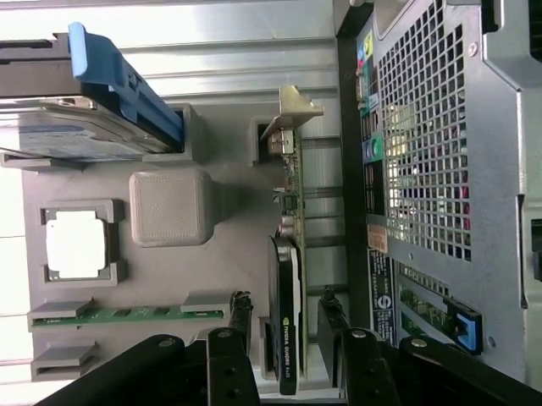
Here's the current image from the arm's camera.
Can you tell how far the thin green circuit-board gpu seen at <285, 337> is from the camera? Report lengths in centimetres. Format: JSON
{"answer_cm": 19.0}
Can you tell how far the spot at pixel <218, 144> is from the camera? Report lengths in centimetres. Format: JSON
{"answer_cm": 25.9}
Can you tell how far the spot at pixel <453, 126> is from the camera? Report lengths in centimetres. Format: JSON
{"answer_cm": 13.3}
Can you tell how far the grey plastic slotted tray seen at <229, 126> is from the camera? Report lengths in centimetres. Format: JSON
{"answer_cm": 25.9}
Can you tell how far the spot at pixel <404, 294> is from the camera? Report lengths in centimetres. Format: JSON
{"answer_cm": 23.5}
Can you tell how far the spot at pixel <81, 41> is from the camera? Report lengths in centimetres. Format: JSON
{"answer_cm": 9.8}
